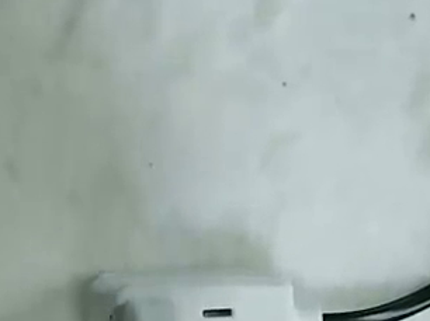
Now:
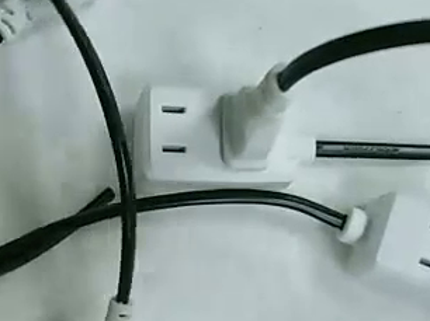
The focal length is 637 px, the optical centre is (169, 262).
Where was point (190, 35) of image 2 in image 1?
out of view
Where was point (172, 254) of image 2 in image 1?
out of view
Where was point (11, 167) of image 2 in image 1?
out of view
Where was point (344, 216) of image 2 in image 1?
out of view
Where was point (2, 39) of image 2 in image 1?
out of view
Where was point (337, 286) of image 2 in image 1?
out of view
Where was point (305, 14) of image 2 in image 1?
out of view
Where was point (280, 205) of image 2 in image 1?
out of view
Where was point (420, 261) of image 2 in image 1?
out of view
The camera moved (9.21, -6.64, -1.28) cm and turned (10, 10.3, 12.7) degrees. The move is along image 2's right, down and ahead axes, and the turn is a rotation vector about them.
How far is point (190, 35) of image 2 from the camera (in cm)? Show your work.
Match in image 1: out of view, so can't triangulate
Depth ~ 20.7 cm
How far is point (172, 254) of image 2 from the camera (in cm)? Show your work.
Match in image 1: out of view, so can't triangulate
Depth ~ 19.9 cm
